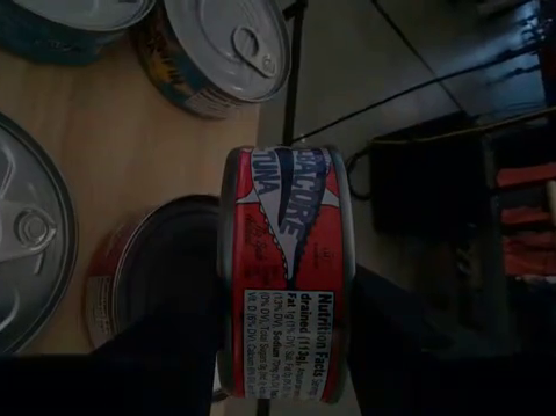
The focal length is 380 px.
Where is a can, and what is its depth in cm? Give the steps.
Position in the image: (286, 239)
Edge pixels: (219, 274), (353, 274)
Apparent size = 353 - 219 = 134 px
True size ≈ 3.2 cm
Depth = focal length · true size / apparent size = 380 · 3.2 / 134 = 9.1 cm
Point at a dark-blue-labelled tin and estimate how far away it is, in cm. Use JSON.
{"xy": [53, 30], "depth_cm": 13.7}
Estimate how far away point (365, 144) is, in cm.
236.7
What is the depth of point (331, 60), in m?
2.284
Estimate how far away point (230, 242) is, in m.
0.092
